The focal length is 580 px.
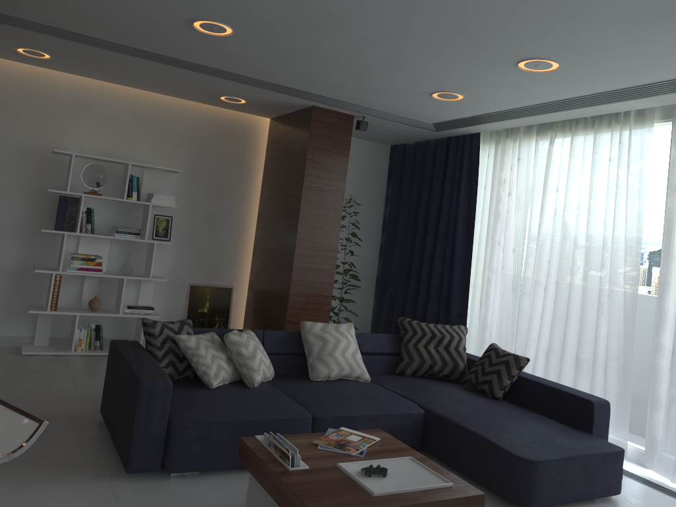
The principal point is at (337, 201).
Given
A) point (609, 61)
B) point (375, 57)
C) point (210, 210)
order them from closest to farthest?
1. point (609, 61)
2. point (375, 57)
3. point (210, 210)

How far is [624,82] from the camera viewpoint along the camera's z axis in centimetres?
377

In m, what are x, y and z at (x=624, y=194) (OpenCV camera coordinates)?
(2.19, -0.05, 4.46)

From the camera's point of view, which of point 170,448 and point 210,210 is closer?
point 170,448

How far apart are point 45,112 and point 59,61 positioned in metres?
0.65

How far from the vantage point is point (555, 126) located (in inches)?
201

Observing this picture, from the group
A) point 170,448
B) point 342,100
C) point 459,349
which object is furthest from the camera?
point 342,100

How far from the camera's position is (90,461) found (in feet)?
10.2

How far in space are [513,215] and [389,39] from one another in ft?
8.45

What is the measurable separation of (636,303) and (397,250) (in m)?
2.91

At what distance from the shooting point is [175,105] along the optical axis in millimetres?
6011

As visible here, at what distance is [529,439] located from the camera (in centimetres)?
340

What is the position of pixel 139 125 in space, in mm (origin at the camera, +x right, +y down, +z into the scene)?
(-1985, -764, 5835)

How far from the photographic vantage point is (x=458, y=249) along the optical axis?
586 cm

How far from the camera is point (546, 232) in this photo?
504cm

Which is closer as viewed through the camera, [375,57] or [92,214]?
[375,57]

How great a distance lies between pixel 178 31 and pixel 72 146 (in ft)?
7.67

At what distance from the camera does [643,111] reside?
14.4ft

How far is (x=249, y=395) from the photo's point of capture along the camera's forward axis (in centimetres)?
355

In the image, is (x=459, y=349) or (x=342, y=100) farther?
(x=342, y=100)

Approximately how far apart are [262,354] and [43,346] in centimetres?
263

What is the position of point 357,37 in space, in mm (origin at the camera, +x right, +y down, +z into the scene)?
(118, -992, 3540)

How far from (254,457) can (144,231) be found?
3511 millimetres
